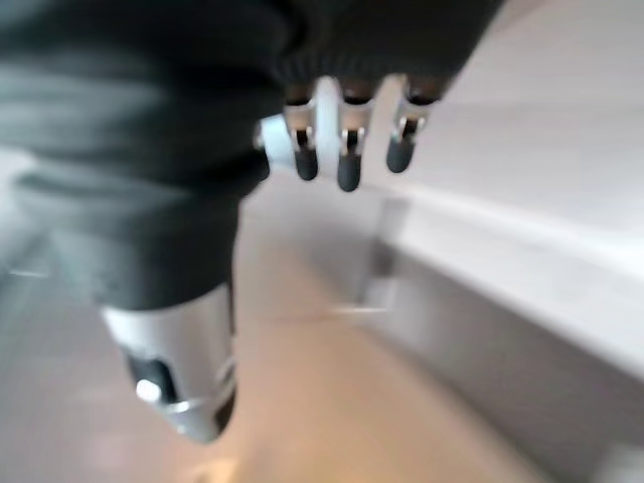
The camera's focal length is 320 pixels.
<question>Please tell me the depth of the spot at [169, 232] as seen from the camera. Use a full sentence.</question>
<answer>The spot at [169, 232] appears at a camera distance of 7.9 cm.</answer>
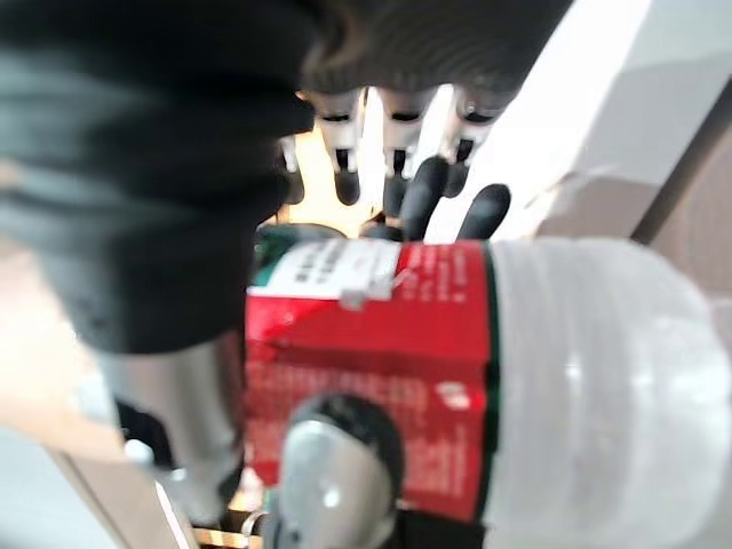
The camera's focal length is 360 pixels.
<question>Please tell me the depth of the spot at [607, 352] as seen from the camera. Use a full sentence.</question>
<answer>The spot at [607, 352] appears at a camera distance of 8.5 cm.</answer>
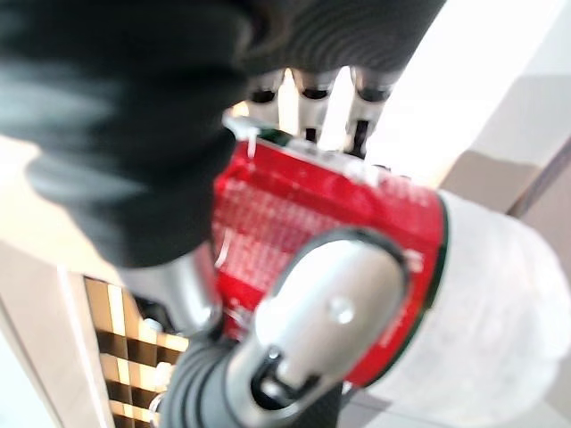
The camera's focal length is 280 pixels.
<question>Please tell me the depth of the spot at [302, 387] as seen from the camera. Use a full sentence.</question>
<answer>The spot at [302, 387] appears at a camera distance of 7.5 cm.</answer>
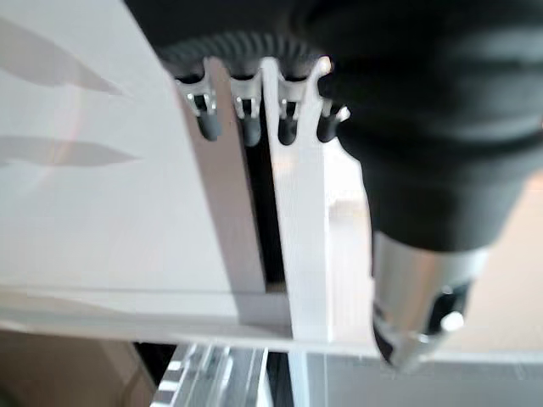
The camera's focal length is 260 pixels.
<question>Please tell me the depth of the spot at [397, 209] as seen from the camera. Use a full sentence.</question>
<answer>The spot at [397, 209] appears at a camera distance of 6.2 cm.</answer>
